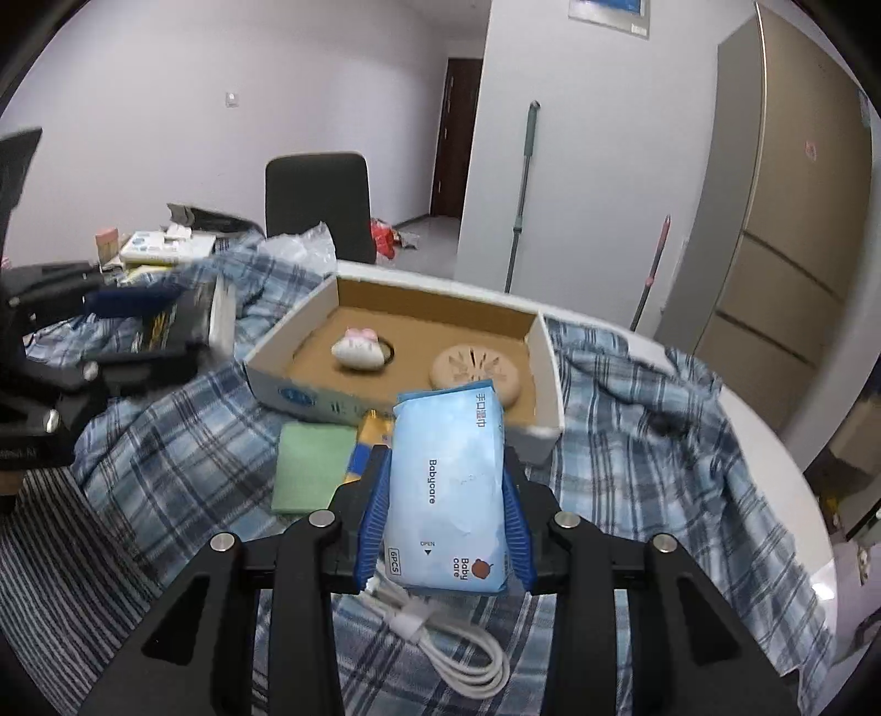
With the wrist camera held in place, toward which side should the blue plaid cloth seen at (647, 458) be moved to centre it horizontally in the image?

left

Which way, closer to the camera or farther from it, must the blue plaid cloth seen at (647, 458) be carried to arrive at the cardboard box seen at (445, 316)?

farther

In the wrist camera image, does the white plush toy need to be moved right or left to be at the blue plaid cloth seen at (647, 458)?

right

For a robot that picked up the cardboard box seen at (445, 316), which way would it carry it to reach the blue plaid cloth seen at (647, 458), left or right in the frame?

right

